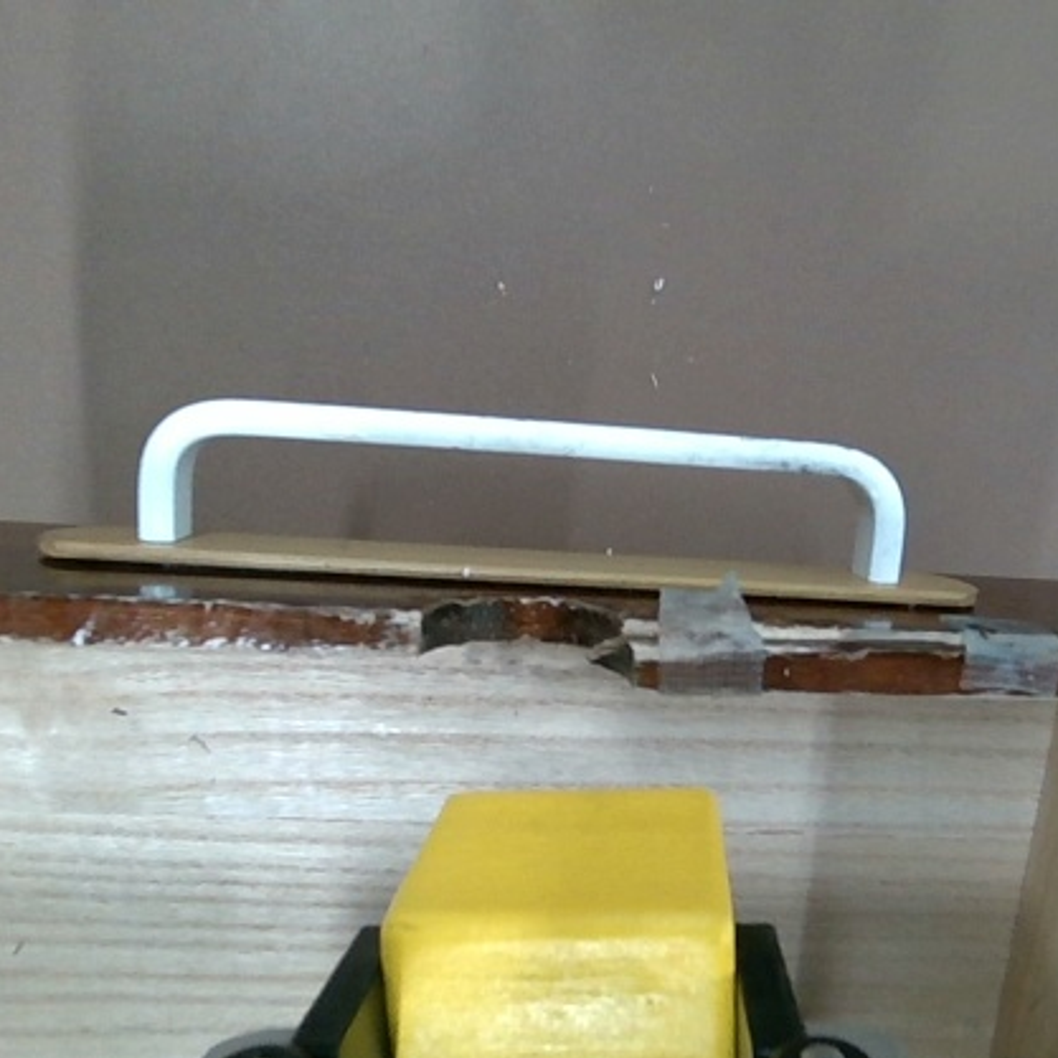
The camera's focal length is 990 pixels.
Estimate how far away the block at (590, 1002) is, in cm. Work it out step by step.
True size ≈ 5.0 cm
Edges: (387, 1012), (742, 996)
Size in the image = √((742 - 387)² + (1012 - 996)²) = 355 px
Depth = focal length × true size / size in the image = 990 × 5.0 / 355 = 13.9 cm
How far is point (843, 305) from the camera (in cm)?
35.0
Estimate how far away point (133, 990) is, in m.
0.257
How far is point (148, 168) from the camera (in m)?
0.311
